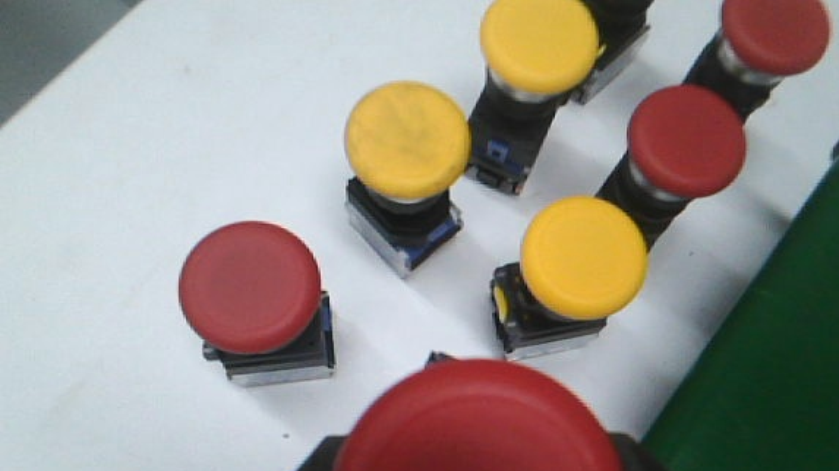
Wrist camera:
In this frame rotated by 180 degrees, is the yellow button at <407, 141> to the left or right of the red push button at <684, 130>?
right
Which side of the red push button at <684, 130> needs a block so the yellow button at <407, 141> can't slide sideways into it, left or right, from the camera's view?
left
